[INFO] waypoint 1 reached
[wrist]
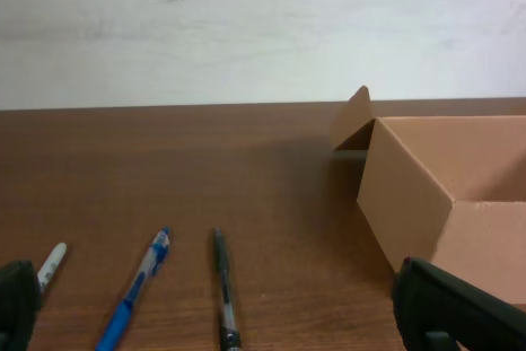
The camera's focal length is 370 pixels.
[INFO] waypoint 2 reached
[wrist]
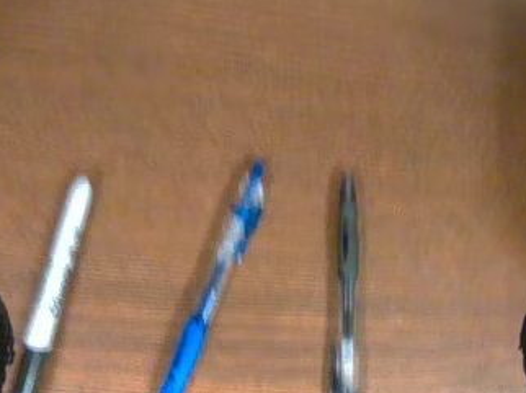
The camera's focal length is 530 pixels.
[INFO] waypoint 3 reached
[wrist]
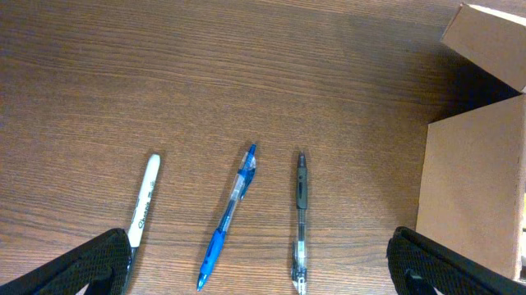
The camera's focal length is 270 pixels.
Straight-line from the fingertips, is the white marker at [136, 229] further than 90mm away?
yes
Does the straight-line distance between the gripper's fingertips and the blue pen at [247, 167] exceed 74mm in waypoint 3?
yes
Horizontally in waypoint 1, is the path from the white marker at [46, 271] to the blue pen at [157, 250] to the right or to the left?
right
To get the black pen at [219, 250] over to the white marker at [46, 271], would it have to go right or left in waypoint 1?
left
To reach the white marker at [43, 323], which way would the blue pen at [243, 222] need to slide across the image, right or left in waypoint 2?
left
